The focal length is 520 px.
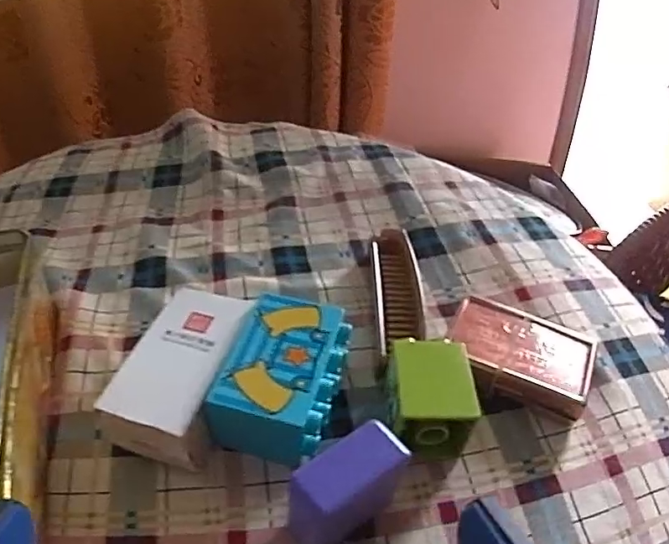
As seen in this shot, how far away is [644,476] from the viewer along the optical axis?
18.4 centimetres

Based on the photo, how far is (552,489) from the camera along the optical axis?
0.184m

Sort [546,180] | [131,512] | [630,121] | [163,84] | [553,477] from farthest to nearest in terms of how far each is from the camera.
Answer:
[630,121]
[546,180]
[163,84]
[553,477]
[131,512]

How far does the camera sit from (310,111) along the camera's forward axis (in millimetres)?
656

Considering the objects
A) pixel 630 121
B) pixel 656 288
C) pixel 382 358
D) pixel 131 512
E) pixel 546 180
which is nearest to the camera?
pixel 131 512

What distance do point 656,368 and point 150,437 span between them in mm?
249

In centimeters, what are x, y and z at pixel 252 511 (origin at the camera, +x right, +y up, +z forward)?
(-2.9, -8.9, 17.5)

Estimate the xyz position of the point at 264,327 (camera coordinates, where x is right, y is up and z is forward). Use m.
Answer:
(-0.028, -0.022, 0.206)

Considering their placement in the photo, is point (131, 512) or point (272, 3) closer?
point (131, 512)

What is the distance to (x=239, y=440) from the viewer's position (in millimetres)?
186

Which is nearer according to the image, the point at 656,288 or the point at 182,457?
the point at 182,457

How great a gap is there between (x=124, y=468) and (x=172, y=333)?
0.061m

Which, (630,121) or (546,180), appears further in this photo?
(630,121)

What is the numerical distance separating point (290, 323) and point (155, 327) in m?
0.059

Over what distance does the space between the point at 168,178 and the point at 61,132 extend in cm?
33.4

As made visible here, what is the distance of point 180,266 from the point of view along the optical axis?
279 millimetres

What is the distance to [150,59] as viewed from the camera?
56.4cm

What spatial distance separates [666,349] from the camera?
243 mm

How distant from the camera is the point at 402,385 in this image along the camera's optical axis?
189mm

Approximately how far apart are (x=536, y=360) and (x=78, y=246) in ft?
0.880

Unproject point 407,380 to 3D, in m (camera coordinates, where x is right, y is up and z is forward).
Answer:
(0.028, -0.040, 0.190)

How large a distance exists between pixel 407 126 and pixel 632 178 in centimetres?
94.3

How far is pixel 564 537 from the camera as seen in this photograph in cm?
16.7
